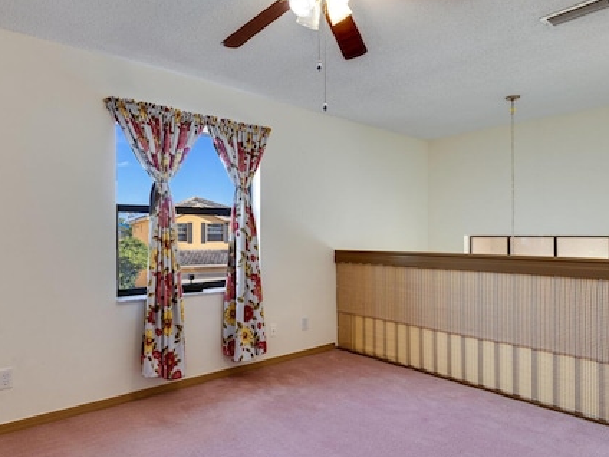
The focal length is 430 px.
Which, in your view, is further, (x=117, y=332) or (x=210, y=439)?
(x=117, y=332)

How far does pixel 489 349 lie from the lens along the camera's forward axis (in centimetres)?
352

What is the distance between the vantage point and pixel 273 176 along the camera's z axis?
3.99 metres

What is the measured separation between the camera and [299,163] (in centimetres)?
423

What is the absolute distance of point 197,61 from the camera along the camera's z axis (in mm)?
3034

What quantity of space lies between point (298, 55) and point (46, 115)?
1.73 meters

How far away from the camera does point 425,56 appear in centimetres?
310

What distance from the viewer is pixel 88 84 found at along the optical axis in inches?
112

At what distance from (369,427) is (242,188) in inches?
81.5

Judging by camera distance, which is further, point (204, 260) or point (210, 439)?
point (204, 260)

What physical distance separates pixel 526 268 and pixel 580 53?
154 cm

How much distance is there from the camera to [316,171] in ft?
14.5

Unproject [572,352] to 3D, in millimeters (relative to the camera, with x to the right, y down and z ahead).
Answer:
(1828, 858, 3119)

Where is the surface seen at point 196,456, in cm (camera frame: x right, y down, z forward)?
(-60, 126, 231)

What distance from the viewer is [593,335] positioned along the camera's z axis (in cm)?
303

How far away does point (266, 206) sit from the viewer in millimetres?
3939

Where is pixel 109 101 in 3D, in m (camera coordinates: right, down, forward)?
(-1.37, -0.89, 2.89)

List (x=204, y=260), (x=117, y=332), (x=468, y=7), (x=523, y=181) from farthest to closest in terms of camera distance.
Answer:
(x=523, y=181)
(x=204, y=260)
(x=117, y=332)
(x=468, y=7)

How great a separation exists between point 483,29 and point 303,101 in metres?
1.70

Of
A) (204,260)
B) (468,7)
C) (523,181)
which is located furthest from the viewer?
(523,181)

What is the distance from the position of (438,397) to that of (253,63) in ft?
9.30

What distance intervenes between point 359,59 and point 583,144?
289 cm

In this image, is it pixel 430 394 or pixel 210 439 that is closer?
pixel 210 439
